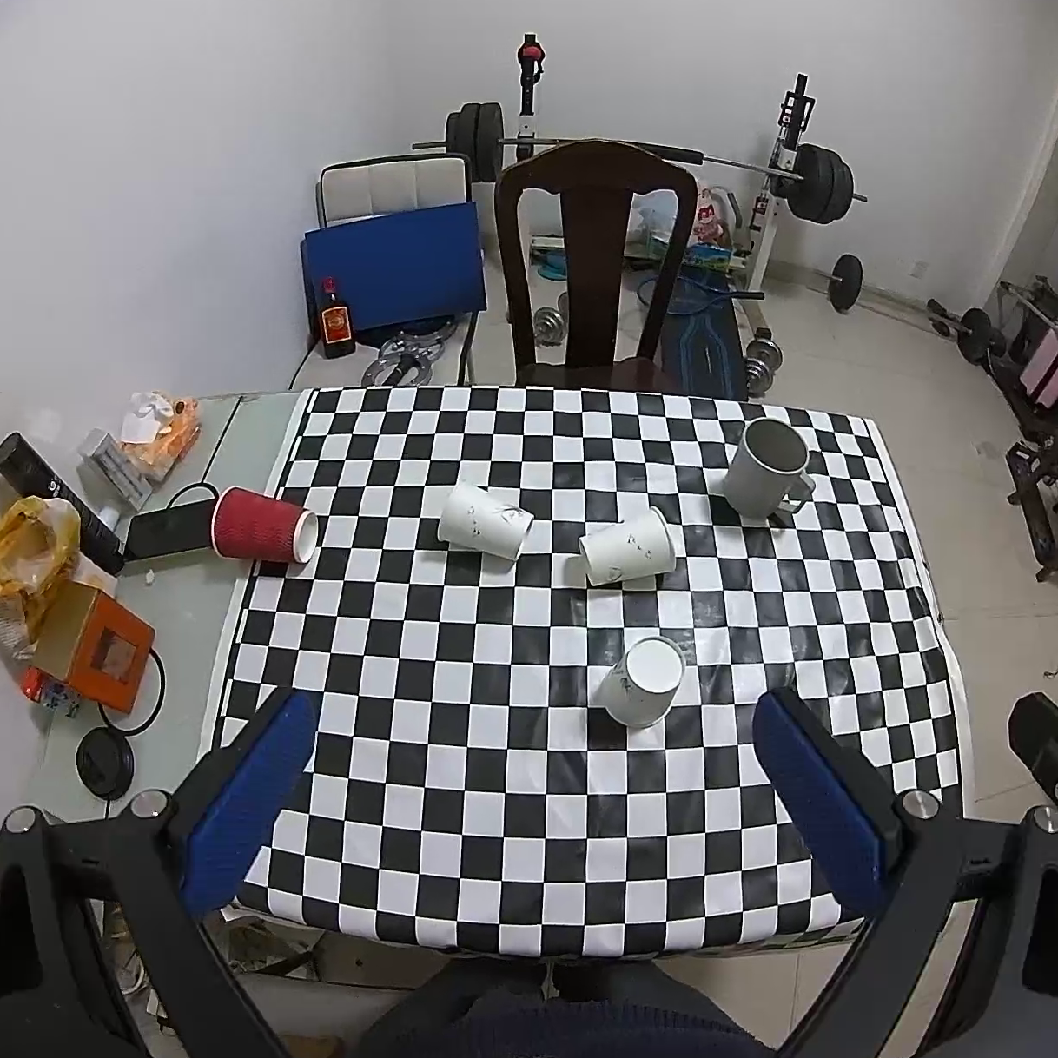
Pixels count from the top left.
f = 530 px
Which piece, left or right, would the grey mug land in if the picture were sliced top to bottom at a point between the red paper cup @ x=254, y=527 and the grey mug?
right
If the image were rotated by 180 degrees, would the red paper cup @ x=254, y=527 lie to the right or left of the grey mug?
right
